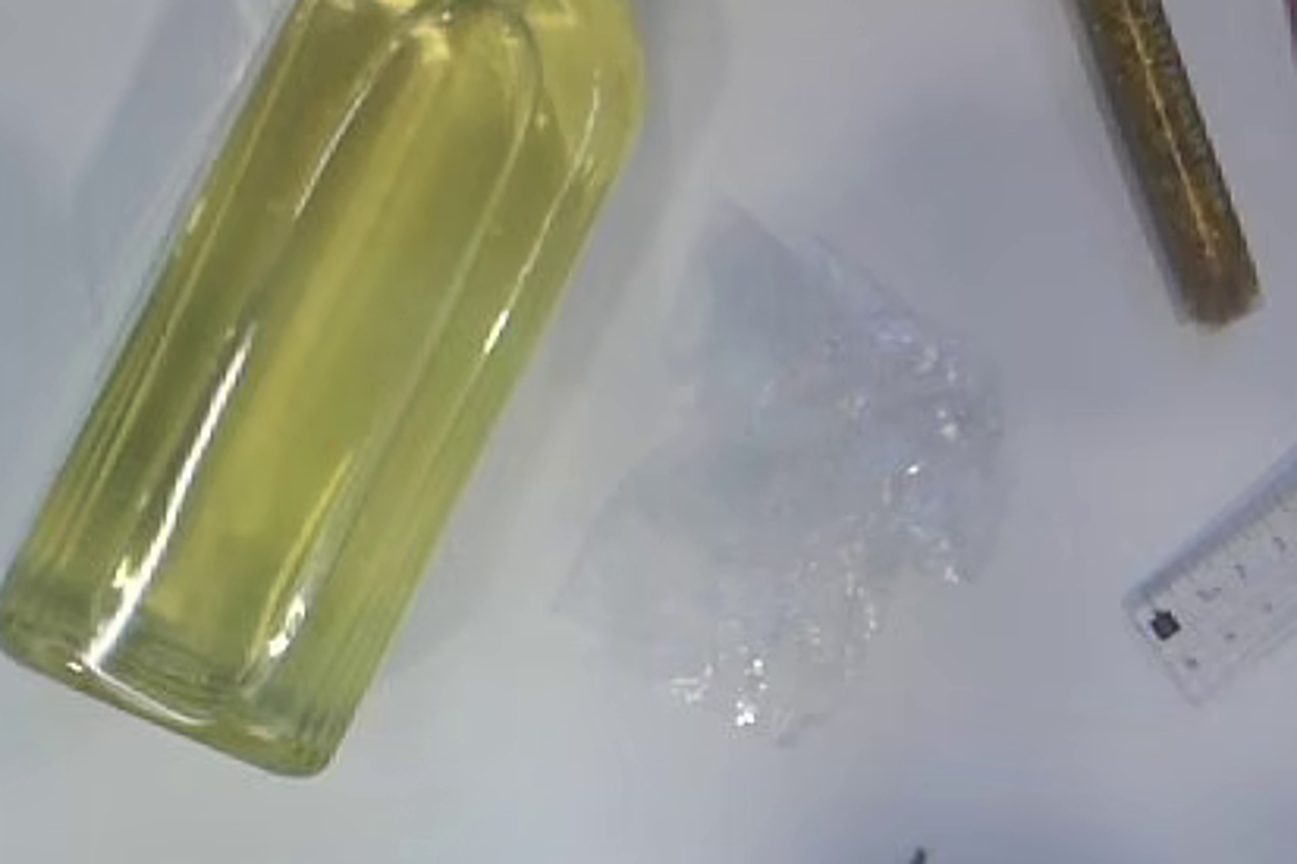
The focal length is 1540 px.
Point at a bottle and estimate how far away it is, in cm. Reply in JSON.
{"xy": [390, 215], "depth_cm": 24.3}
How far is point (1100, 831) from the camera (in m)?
0.34
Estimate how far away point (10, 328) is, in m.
0.28
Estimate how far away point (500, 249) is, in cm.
24.6
